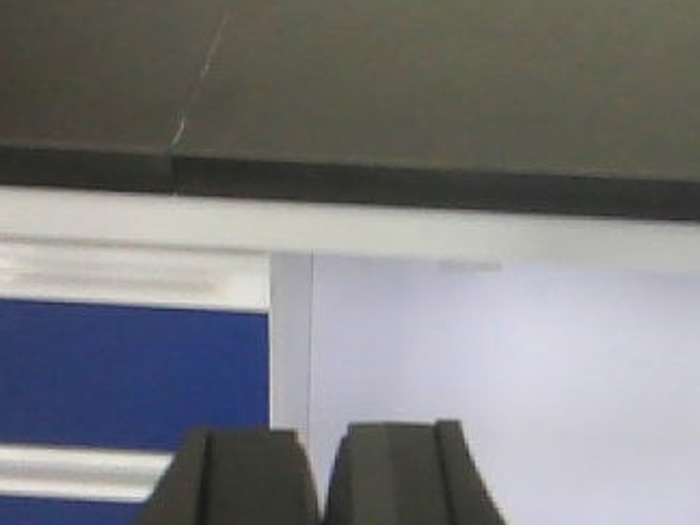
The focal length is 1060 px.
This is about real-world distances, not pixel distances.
[INFO] line length the spot at (x=625, y=167) to the spot at (x=132, y=39): 0.290 metres
[INFO] more distant: the spot at (x=564, y=459) or the spot at (x=132, y=39): the spot at (x=564, y=459)
[INFO] the spot at (x=87, y=87) distance from lens: 0.562 metres
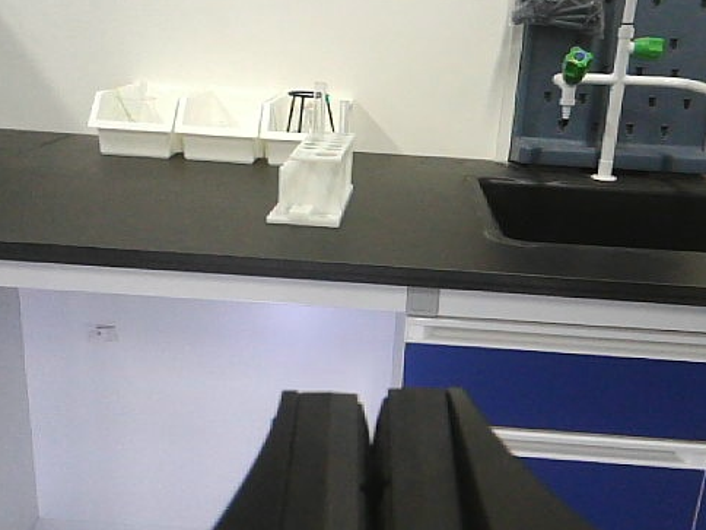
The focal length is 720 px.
[INFO] line length the spot at (x=0, y=24) to the spot at (x=397, y=132): 0.856 metres
[INFO] more distant: the spot at (x=655, y=307) or the spot at (x=202, y=116): the spot at (x=202, y=116)
[INFO] the spot at (x=43, y=383) distance from lens: 1.307 metres
